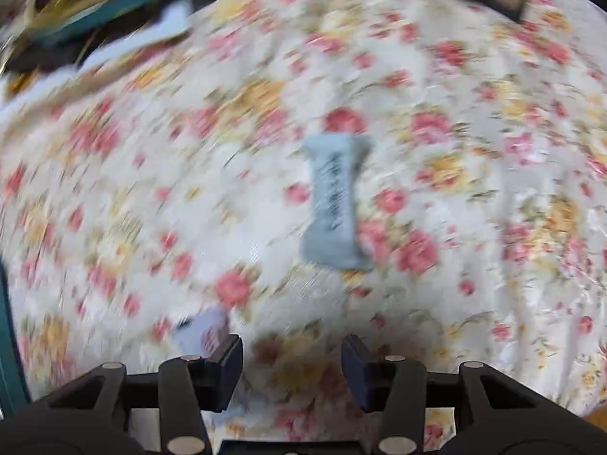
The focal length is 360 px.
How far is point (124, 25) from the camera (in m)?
0.238
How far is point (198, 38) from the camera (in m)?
0.230
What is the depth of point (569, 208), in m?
0.191
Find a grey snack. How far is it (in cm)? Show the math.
Pixel: (337, 155)
Edge pixels: (337, 132), (337, 268)
Apparent size = 268 - 132 = 136 px
True size ≈ 7.9 cm
Depth = focal length * true size / apparent size = 360 * 7.9 / 136 = 20.9 cm
